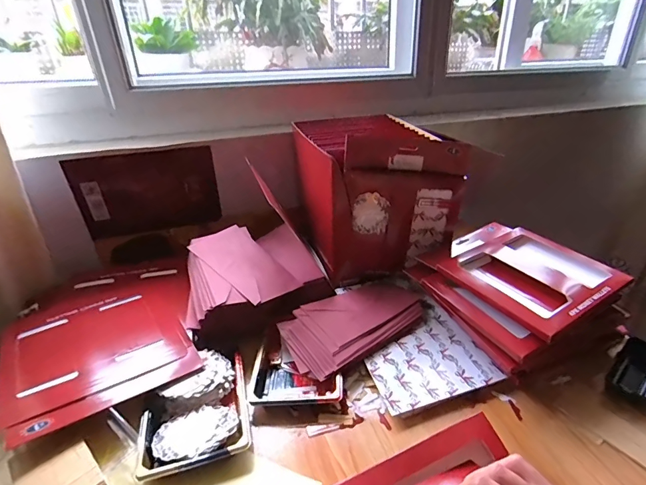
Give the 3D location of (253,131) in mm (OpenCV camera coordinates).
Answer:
(-127, -208, 755)

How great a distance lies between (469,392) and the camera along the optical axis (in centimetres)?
47.8

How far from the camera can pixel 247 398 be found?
48.7 centimetres

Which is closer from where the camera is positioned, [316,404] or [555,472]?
[555,472]

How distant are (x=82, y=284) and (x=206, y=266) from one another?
0.820 feet

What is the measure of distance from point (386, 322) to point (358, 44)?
1109 millimetres

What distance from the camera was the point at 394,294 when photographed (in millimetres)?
643

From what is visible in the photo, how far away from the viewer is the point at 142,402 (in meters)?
0.50

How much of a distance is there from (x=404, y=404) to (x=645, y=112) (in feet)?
3.92

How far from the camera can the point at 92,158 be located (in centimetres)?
69.5

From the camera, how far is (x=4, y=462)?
44.7 cm

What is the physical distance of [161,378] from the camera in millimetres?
493

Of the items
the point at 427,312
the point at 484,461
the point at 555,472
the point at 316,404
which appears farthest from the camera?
the point at 427,312

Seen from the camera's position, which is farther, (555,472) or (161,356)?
(161,356)

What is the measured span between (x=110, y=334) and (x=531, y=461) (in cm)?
55.3

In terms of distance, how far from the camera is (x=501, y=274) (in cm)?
54.9

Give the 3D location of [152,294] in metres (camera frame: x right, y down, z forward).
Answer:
(-0.268, 0.082, 0.652)

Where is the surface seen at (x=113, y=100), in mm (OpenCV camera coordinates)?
(-366, -249, 730)

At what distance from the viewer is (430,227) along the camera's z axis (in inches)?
25.12

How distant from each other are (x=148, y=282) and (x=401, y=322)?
0.42 m

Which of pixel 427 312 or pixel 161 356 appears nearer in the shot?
pixel 161 356

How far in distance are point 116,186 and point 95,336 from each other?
0.934 feet

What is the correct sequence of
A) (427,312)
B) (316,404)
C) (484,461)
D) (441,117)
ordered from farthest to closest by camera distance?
(441,117)
(427,312)
(316,404)
(484,461)
